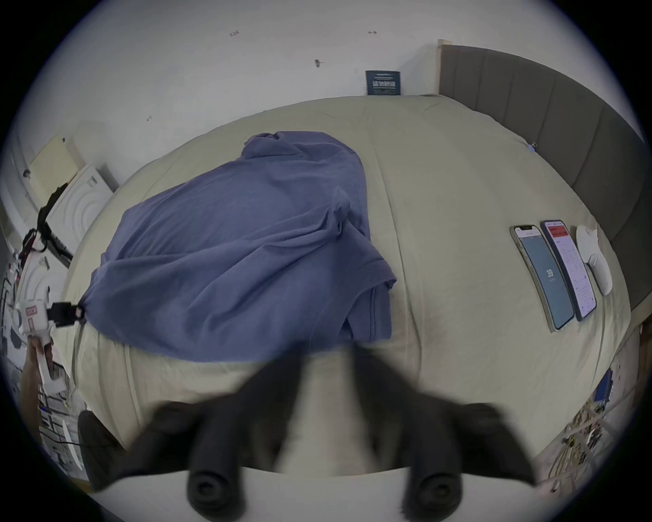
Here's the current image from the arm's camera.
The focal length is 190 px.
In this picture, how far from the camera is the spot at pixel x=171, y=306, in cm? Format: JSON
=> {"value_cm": 16.2}
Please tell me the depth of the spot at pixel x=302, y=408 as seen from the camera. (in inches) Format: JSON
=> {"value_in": 4.6}
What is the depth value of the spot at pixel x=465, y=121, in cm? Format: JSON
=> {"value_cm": 35.5}
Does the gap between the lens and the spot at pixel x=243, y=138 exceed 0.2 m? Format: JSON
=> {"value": true}
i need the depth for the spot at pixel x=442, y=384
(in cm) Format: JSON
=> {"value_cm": 11.2}
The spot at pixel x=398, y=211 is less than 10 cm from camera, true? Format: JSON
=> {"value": false}
